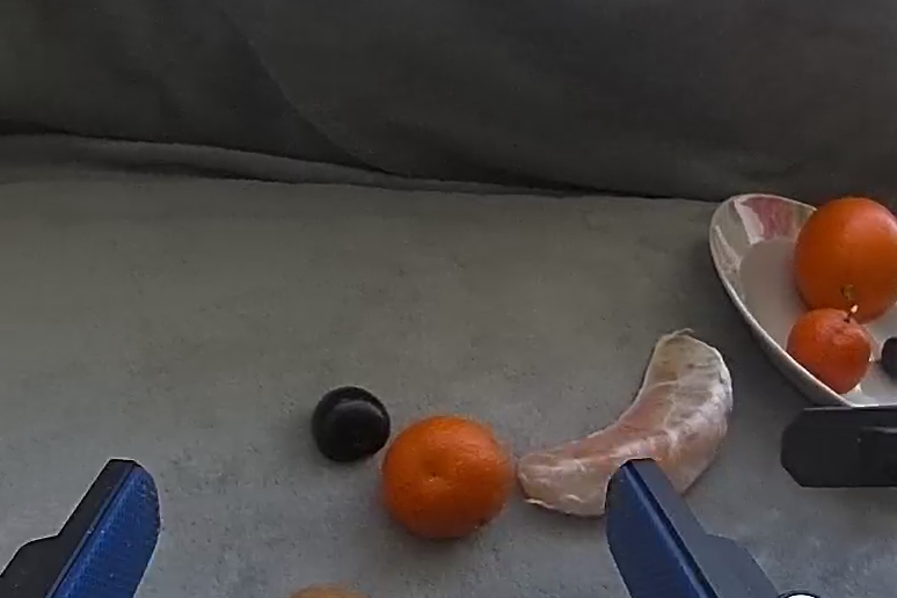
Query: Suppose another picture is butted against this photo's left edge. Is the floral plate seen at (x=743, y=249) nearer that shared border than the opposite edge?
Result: No.
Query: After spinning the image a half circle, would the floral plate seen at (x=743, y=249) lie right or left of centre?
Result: Left.
